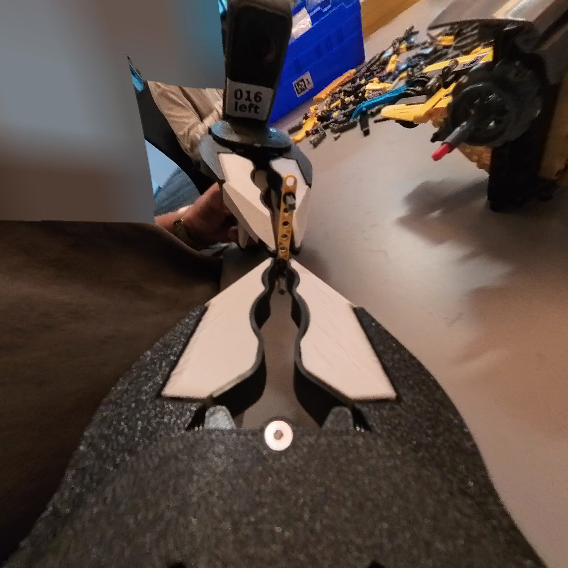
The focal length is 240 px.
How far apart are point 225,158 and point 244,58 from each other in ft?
0.244

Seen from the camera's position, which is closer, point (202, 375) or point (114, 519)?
point (114, 519)

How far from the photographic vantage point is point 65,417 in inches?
5.82

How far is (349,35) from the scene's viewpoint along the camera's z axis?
0.475 metres

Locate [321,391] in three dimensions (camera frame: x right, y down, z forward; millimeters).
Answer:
(11, 31, 69)

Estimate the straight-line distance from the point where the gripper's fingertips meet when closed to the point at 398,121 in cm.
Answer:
16.9

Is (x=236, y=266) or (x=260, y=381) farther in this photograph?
(x=236, y=266)

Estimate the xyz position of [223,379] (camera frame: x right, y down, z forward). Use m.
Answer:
(-0.017, 0.027, 0.068)

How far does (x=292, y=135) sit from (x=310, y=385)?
1.692 ft

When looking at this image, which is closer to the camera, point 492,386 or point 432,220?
point 492,386

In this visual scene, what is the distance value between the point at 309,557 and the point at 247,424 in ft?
0.507

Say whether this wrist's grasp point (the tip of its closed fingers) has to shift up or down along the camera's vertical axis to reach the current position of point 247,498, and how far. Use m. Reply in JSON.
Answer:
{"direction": "down", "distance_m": 0.053}

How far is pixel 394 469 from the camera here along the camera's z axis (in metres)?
0.047

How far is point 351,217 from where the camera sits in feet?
0.821

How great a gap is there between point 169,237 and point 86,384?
0.503 ft

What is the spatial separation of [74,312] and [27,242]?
0.059 m

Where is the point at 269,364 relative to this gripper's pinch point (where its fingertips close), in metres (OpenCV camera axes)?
(-0.012, 0.080, 0.043)

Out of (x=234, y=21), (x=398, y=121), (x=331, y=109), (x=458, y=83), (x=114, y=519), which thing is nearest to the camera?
(x=114, y=519)

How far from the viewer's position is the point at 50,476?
13.5 centimetres

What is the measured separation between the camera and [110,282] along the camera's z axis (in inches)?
8.58

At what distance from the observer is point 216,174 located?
0.170 m

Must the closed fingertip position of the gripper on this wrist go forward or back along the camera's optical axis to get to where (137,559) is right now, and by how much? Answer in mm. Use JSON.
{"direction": "back", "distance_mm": 116}

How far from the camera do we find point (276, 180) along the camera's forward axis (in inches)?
7.49

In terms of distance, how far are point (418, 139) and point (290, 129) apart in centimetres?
28.3

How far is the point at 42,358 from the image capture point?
15.5 centimetres

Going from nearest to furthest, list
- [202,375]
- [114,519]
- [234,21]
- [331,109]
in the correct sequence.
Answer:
[114,519], [202,375], [234,21], [331,109]

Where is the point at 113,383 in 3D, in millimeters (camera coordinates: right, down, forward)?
(-128, 75, 179)
